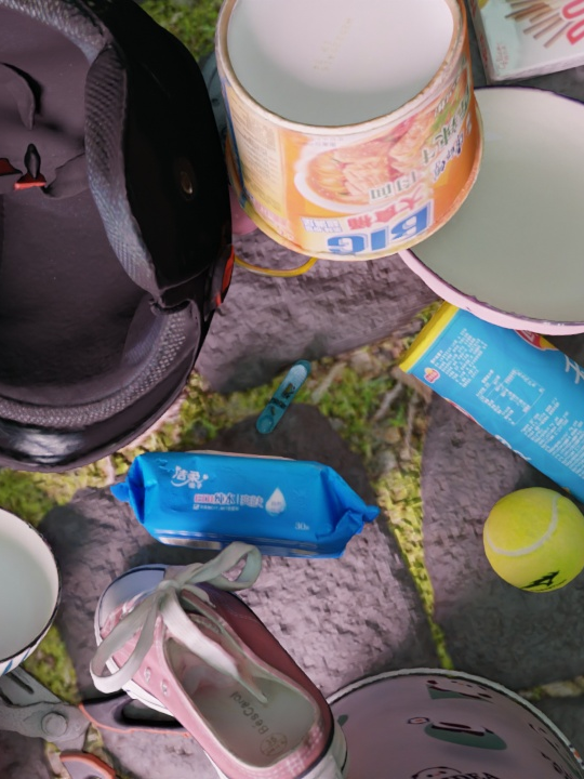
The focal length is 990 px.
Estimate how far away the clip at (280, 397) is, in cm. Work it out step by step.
Edge pixels: (306, 360), (259, 433)
Actual size ≈ 5.7 cm
Size in pixels = √((306 − 259)² + (433 − 360)²) = 87 px
Distance from the camera = focal length × actual size / size in pixels = 990 × 5.7 / 87 = 64.9 cm
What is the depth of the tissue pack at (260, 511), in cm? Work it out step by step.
Edge pixels: (111, 491), (379, 513)
Actual size ≈ 16.6 cm
Size in pixels = √((379 − 111)² + (513 − 491)²) = 269 px
Distance from the camera = focal length × actual size / size in pixels = 990 × 16.6 / 269 = 61.1 cm
